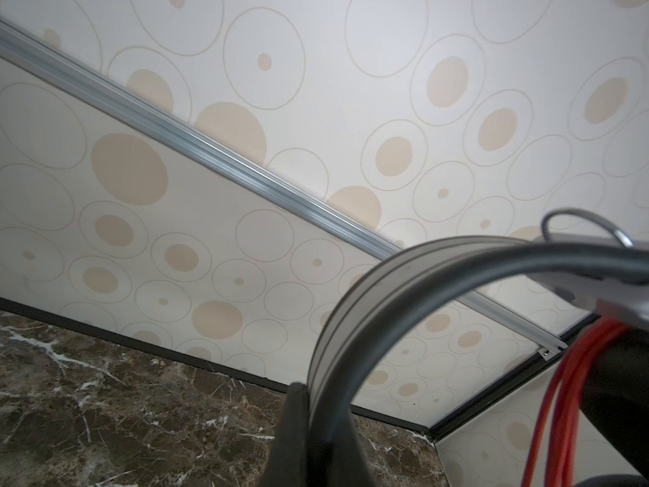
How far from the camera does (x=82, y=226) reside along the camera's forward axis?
0.43 m

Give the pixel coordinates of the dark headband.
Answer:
(390,286)

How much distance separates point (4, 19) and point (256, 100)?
0.966 ft

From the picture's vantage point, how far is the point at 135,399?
466mm

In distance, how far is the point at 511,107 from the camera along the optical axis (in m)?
0.41

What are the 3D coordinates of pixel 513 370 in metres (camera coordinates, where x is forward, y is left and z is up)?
(0.761, -0.510, -0.321)

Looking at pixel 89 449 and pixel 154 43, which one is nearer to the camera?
pixel 154 43

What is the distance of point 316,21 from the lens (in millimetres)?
337

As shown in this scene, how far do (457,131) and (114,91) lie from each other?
47.5cm

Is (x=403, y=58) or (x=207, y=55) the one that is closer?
(x=207, y=55)

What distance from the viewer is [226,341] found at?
60.3 centimetres

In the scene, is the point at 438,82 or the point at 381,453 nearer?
the point at 438,82

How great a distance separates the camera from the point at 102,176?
15.59 inches

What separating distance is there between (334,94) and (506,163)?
0.989 feet

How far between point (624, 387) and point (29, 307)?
0.77 m

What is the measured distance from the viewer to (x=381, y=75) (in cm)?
37.3

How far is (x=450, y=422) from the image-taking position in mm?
844

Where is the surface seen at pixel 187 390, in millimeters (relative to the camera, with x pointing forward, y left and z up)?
(528, 272, -271)
